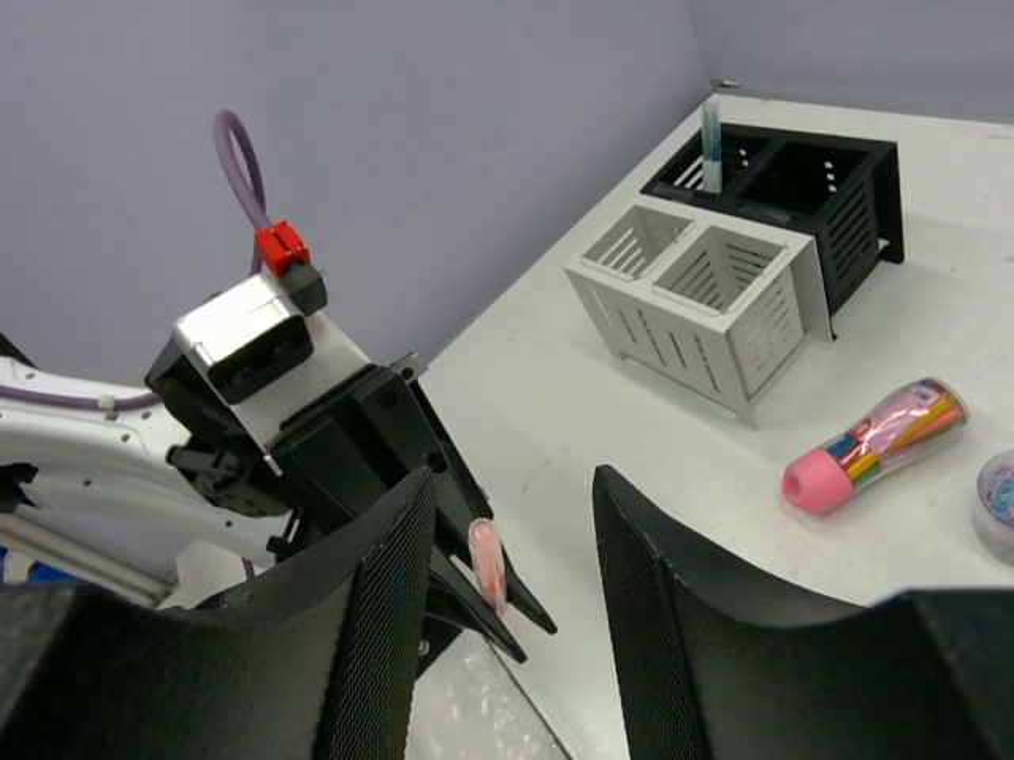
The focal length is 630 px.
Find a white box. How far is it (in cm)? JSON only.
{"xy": [694, 307], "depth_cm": 47.0}
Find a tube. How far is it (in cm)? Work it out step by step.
Position in the image: (916, 418)
Opposite edges: (791, 503), (954, 394)
Size in pixels = sqrt((954 - 791)**2 + (503 - 394)**2) = 196 px
Physical size ~ 13.4 cm
Depth = focal length * physical size / size in pixels = 630 * 13.4 / 196 = 43.1 cm
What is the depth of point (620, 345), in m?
0.627
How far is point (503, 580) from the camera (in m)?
0.222
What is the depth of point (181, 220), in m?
0.633
